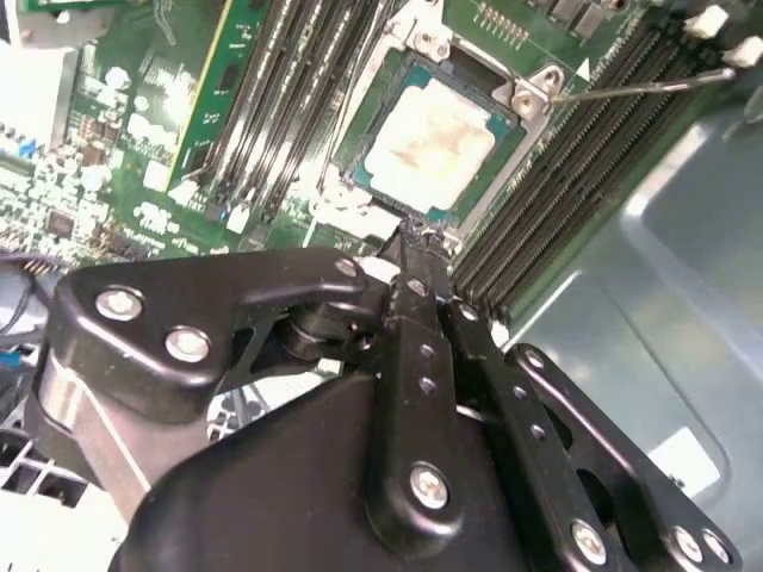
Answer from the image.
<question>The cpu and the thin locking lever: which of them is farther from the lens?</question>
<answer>the cpu</answer>
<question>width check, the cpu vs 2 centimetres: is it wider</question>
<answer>yes</answer>
